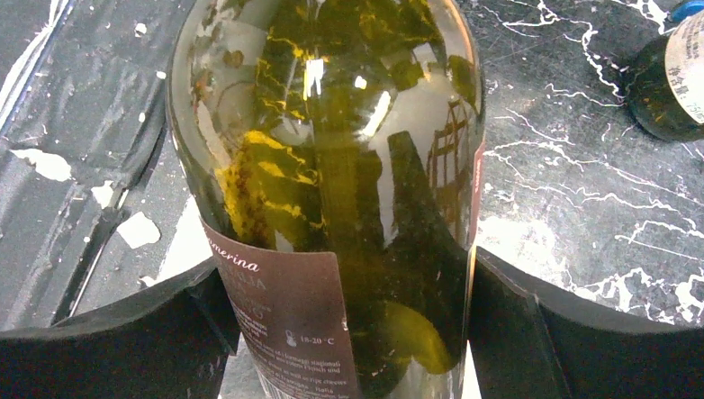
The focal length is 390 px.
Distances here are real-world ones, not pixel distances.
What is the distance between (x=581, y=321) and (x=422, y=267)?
0.100 feet

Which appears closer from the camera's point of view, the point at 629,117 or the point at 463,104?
the point at 463,104

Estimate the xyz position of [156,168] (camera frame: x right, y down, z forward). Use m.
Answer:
(-0.112, -0.018, 0.224)

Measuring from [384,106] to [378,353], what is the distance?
56 millimetres

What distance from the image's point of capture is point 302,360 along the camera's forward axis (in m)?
0.093

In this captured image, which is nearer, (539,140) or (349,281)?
(349,281)

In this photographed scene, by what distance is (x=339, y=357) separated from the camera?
0.295ft

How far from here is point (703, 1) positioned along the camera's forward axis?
262 mm

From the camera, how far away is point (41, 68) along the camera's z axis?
0.214m

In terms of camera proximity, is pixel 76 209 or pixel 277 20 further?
pixel 76 209

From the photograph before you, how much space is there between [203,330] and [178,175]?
0.149 metres

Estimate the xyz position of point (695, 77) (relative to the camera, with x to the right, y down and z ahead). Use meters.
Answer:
(0.189, -0.067, 0.209)

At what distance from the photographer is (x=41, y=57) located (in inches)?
8.42

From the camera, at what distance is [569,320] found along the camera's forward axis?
0.072 m

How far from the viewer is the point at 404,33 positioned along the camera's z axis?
0.069 meters

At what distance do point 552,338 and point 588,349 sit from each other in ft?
0.040

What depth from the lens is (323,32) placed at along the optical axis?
2.61 inches

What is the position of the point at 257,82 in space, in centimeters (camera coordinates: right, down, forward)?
(-1.6, -2.0, 6.6)

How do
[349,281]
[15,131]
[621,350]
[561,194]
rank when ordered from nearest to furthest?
1. [621,350]
2. [349,281]
3. [15,131]
4. [561,194]

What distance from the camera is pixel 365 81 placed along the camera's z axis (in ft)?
0.216

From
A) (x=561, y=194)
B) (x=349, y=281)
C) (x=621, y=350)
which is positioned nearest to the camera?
(x=621, y=350)

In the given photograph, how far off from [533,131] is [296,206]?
22.3 centimetres
